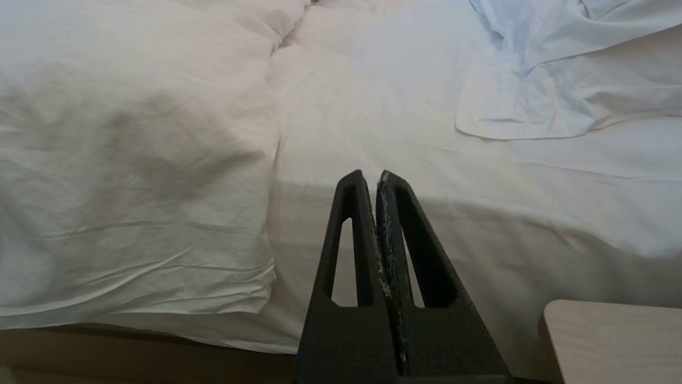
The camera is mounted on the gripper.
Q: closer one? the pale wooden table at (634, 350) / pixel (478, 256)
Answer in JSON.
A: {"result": "pale wooden table at (634, 350)"}
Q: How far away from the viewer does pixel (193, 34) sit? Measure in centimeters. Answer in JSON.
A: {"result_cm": 39.8}
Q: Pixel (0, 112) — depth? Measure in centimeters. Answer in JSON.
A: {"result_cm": 32.5}
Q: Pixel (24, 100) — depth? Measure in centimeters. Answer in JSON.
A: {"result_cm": 32.3}
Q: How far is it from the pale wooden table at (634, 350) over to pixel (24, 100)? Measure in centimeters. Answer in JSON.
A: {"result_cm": 50.3}
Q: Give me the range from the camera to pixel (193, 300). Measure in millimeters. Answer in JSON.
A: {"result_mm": 398}
